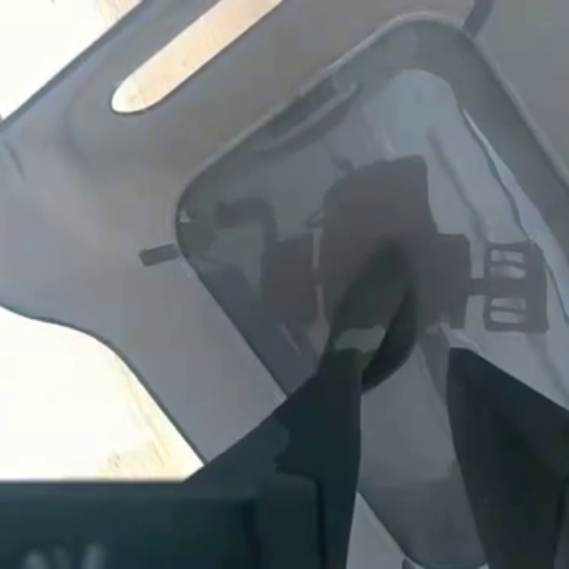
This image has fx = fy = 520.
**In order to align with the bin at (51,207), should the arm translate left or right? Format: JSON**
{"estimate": "left"}

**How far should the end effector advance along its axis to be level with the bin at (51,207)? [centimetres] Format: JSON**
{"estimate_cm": 7.6}

